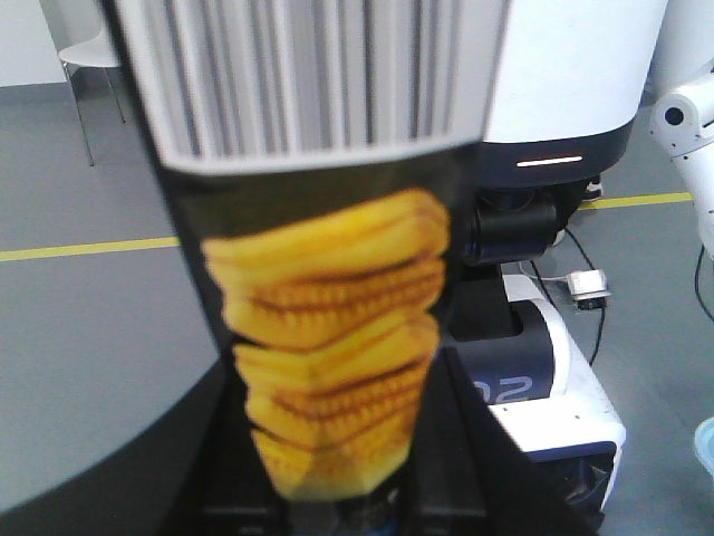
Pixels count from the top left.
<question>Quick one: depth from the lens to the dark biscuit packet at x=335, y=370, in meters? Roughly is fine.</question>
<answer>Its depth is about 0.07 meters.</answer>
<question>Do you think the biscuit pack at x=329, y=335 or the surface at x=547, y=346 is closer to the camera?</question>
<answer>I'd say the biscuit pack at x=329, y=335.</answer>
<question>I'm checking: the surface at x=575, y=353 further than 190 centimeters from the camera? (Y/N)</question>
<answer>N</answer>
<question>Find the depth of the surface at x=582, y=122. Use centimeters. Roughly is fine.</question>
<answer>63 centimeters.</answer>
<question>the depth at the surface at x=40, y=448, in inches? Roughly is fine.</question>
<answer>About 52 inches from the camera.</answer>
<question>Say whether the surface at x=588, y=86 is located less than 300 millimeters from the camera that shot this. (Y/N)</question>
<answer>N</answer>
